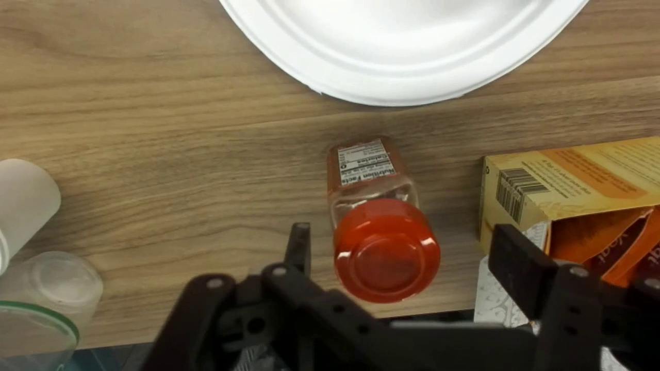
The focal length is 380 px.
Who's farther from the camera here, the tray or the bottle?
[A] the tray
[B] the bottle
A
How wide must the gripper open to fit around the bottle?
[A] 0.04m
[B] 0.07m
A
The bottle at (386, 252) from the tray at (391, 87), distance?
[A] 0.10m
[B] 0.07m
A
